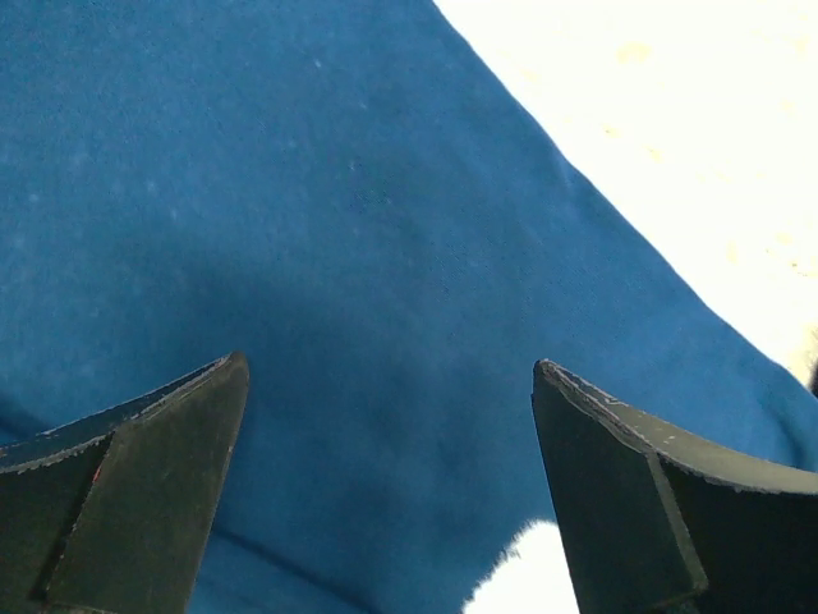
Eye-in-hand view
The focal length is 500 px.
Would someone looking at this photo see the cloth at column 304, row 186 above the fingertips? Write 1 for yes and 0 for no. 1.
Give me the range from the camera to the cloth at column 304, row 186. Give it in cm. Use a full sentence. The camera sees the cloth at a depth of 16.1 cm.
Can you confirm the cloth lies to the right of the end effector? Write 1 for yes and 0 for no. 0
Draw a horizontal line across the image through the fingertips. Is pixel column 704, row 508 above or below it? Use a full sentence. Pixel column 704, row 508 appears below the fingertips in the image.
